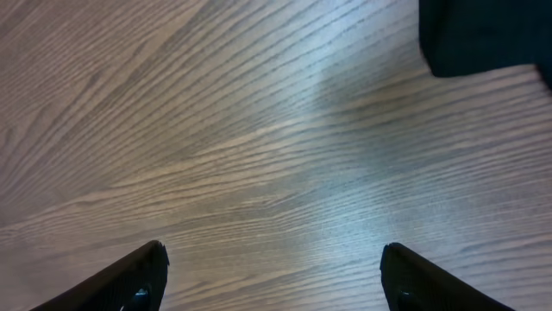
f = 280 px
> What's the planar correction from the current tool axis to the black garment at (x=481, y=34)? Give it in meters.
Right: 0.134 m, up: 0.067 m.
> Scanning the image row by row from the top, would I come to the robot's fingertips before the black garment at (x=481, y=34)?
No.
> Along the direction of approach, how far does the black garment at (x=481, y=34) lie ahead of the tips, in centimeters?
12.5 cm.
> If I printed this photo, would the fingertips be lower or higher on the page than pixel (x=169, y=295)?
Higher.
